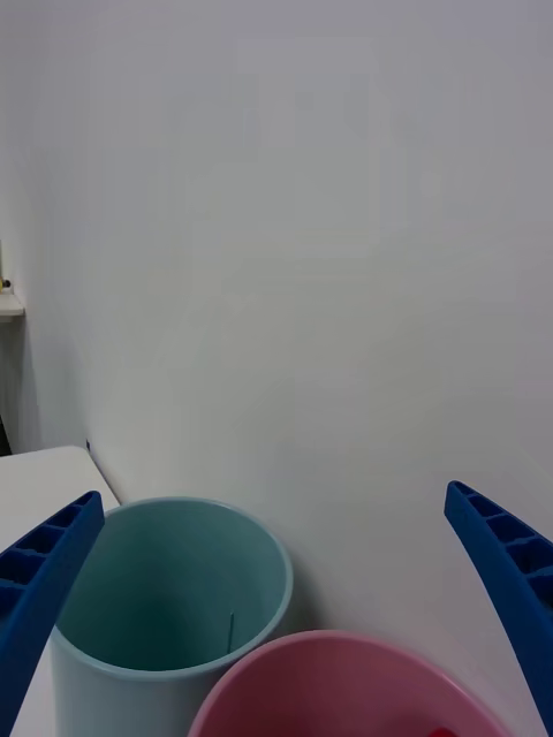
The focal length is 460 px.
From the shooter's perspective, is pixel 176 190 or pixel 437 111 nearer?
pixel 437 111

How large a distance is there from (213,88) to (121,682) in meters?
0.451

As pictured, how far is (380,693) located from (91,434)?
75.1 cm

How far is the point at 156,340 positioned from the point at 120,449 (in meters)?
0.259

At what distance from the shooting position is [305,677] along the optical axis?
0.877 feet

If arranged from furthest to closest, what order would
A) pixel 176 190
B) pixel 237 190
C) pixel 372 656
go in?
pixel 176 190 > pixel 237 190 > pixel 372 656

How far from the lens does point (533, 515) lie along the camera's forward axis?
21.3 centimetres

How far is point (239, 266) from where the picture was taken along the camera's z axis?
39.8 cm

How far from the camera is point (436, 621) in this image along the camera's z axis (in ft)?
0.868

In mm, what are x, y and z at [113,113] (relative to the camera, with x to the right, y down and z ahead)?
(-216, -353, 610)

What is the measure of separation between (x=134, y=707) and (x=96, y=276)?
25.66 inches

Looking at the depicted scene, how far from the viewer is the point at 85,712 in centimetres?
25.8

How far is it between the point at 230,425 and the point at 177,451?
140 millimetres

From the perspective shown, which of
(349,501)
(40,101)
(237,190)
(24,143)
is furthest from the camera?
(24,143)

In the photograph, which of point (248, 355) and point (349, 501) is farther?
point (248, 355)

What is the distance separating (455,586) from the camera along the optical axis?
25.2 cm

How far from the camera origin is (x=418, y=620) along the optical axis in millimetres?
275

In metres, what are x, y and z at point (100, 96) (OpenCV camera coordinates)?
(-0.247, -0.399, 0.647)

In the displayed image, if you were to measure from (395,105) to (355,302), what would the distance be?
0.113 metres

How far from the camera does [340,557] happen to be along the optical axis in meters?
0.328

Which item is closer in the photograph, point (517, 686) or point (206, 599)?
point (517, 686)

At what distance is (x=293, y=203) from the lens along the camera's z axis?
331 millimetres

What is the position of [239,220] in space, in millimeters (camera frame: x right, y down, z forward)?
(-28, -131, 391)
